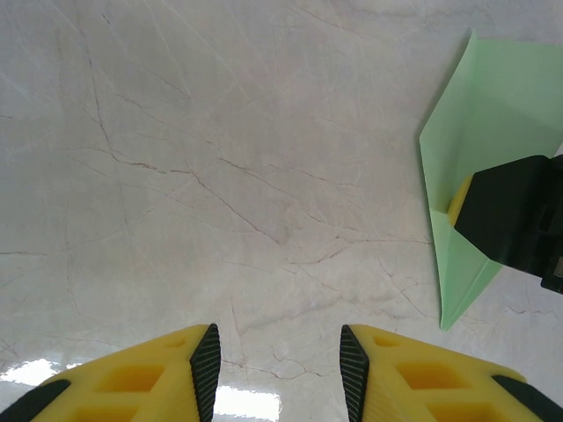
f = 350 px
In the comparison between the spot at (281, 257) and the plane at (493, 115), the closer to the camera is the spot at (281, 257).
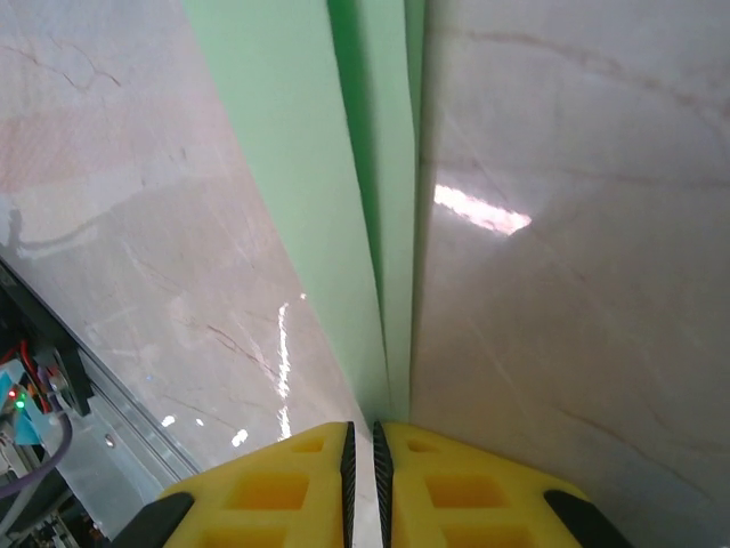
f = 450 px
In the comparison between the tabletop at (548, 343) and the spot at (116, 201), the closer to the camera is the tabletop at (548, 343).
